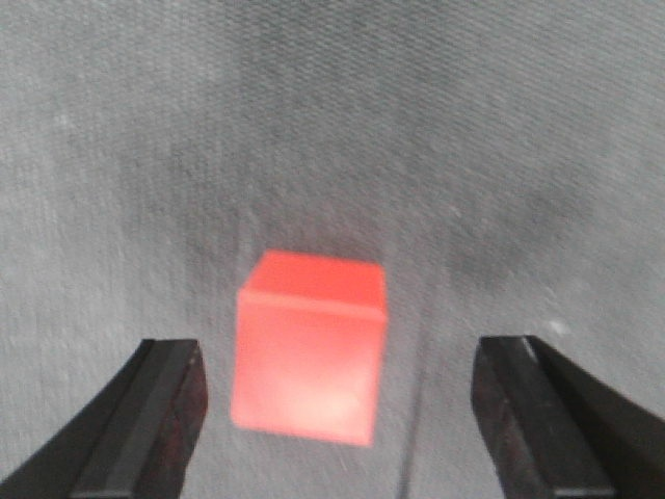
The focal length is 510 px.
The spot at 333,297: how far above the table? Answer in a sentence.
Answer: Relative to the table, the height of the spot at 333,297 is 23 mm.
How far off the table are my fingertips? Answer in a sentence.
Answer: To bring its tips level with the table, the hand must descend 23 mm.
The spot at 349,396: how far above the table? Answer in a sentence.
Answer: Measured up from the table, the spot at 349,396 is at 30 mm.
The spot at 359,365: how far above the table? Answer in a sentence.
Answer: Measured up from the table, the spot at 359,365 is at 29 mm.
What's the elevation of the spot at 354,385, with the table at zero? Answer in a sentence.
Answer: Relative to the table, the height of the spot at 354,385 is 30 mm.
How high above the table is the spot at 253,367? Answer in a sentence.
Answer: Relative to the table, the height of the spot at 253,367 is 29 mm.
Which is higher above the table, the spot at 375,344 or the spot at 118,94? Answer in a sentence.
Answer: The one that's higher is the spot at 375,344.
